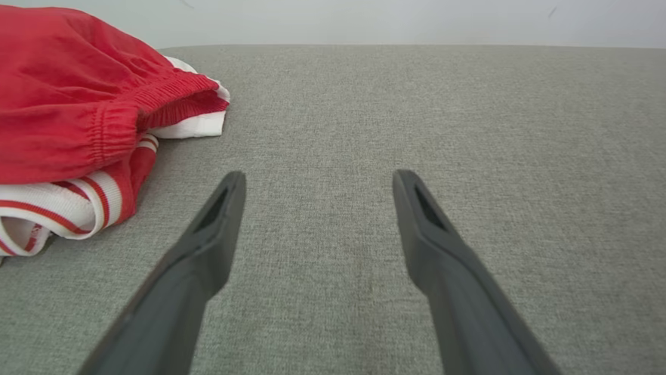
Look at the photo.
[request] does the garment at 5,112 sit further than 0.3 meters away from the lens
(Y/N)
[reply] N
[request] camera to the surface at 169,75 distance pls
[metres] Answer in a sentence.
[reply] Seen from the camera, the surface at 169,75 lies at a depth of 0.236 meters.
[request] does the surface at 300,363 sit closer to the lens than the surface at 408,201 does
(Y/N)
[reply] N
